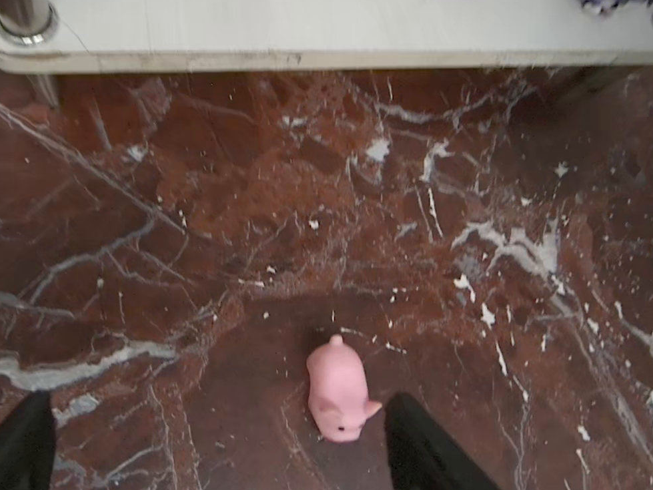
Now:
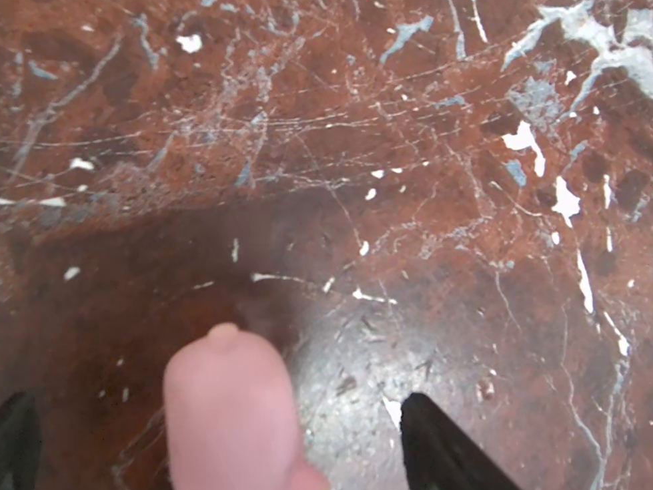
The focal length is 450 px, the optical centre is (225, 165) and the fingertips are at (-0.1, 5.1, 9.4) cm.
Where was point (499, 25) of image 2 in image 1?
[448, 229]
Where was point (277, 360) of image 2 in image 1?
[357, 358]
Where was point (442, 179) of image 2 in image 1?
[425, 296]
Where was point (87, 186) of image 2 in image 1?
[273, 279]
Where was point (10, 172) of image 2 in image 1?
[243, 269]
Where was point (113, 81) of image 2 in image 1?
[283, 237]
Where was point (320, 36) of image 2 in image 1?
[367, 226]
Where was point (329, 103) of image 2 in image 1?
[372, 255]
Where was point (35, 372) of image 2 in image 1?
[250, 357]
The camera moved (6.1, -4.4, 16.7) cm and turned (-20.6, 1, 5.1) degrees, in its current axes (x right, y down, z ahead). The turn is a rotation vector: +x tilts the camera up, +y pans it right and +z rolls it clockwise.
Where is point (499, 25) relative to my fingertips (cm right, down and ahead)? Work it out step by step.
In image 1: (448, 229)
Lens distortion: small
Without the rotation = (448, 229) rotated by (20.6, -1, -5.1) degrees = (441, 45)
Disparity in x = 441 − 499 = -58 px
Pixels from centre = 441 − 225 = 216 px
Depth = (focal length × move right − pixels from centre × move ahead) / disparity = (450 × 6.1 − 216 × 16.7) / (-58) = (2745 − 3607.2) / (-58) = -862.2 / (-58) = 14.9 cm
Right of the camera ≈ 9.1 cm
Down from the camera ≈ -4.4 cm
Offset = (right, down, depth) − fingertips = (9.1, -4.4, 14.9) − (-0.1, 5.1, 9.4) = (9.2, -9.5, 5.5) cm
Would the fingertips close on that exact spot? no
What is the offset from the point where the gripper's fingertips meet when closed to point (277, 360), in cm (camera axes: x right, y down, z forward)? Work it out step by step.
In image 1: (357, 358)
Lens distortion: small, but non-square pixels can throw off triangulation
Estimated depth ≈ 10.5 cm
Right of the camera ≈ 1.2 cm
Down from the camera ≈ 4.3 cm
Offset = (right, down, depth) − fingertips = (1.2, 4.3, 10.5) − (-0.1, 5.1, 9.4) = (1.3, -0.8, 1.1) cm
Would the fingertips close on that exact spot? maybe
